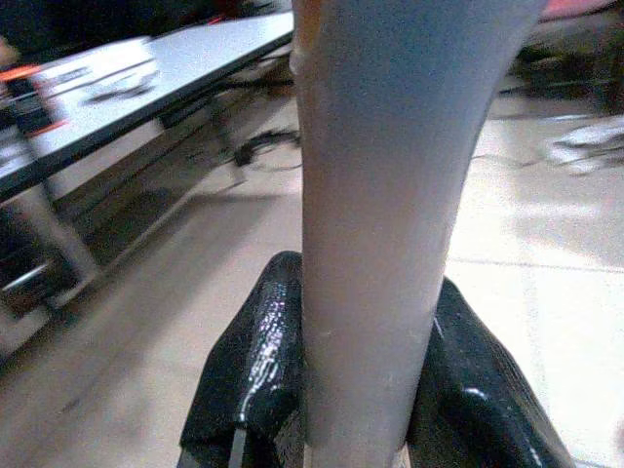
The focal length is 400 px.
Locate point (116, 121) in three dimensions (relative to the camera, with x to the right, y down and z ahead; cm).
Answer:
(-31.9, -18.3, 64.0)

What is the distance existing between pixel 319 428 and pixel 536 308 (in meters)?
1.029

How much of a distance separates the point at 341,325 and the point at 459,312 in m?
0.022

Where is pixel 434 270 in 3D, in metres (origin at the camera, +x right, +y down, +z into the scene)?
(0.016, 0.005, 0.055)

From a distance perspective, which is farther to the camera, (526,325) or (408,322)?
(526,325)

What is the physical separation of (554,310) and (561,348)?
10.3cm

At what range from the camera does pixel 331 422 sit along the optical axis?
0.068 m

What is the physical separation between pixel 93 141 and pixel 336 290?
0.632 metres

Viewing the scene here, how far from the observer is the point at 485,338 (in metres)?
0.062

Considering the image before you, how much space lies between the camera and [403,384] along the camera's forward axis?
0.063 metres

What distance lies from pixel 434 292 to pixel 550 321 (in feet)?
3.348

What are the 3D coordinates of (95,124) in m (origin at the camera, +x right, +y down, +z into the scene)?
(-0.350, -0.176, 0.633)

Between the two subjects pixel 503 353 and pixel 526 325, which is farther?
pixel 526 325

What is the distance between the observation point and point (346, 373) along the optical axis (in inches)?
2.39

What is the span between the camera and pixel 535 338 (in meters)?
0.889

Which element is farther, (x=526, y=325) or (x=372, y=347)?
(x=526, y=325)

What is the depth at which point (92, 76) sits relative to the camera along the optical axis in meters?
0.855

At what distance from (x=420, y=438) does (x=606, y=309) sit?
1.074 m

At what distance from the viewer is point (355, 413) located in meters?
0.065

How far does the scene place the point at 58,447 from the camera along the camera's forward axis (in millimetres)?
883

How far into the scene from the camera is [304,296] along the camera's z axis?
0.203 ft
